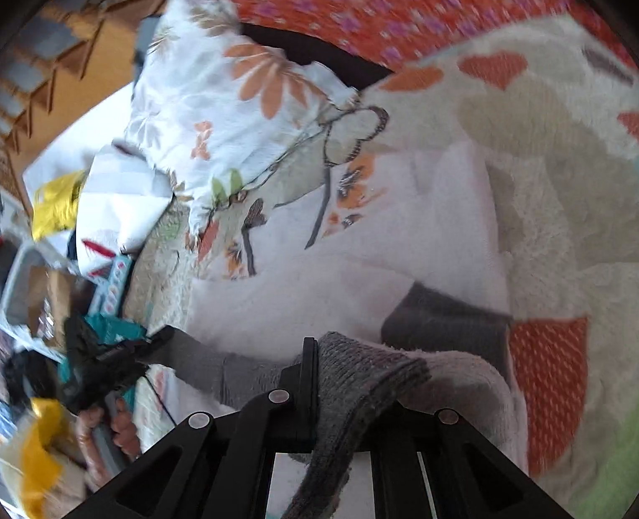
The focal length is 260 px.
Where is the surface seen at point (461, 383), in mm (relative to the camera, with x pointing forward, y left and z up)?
(84, -58, -49)

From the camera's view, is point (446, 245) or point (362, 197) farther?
point (362, 197)

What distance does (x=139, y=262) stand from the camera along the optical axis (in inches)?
26.33

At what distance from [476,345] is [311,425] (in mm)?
99

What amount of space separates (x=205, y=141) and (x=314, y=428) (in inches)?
17.65

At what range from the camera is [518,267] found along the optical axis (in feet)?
0.409

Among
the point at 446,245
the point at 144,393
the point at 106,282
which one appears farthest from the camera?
the point at 106,282

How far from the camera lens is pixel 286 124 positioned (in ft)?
1.146

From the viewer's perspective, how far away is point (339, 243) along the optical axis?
0.690ft

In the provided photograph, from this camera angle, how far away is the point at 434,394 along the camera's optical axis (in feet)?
0.282

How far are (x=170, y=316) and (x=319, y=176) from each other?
422mm

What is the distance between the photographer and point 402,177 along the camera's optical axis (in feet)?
0.640

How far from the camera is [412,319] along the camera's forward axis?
0.470 feet

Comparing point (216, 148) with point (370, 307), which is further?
point (216, 148)

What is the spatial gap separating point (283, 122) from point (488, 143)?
0.937 feet

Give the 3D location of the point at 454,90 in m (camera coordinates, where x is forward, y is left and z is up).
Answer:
(0.203, -0.142, 0.182)

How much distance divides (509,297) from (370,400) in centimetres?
11.6

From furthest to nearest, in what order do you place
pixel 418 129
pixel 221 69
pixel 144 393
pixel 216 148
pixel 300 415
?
pixel 144 393 → pixel 216 148 → pixel 221 69 → pixel 418 129 → pixel 300 415

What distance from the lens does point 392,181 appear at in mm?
201

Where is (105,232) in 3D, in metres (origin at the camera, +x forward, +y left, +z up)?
(0.596, 0.662, 0.097)

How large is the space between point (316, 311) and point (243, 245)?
203 mm

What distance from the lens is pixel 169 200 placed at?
2.200ft

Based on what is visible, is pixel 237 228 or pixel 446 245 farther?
pixel 237 228
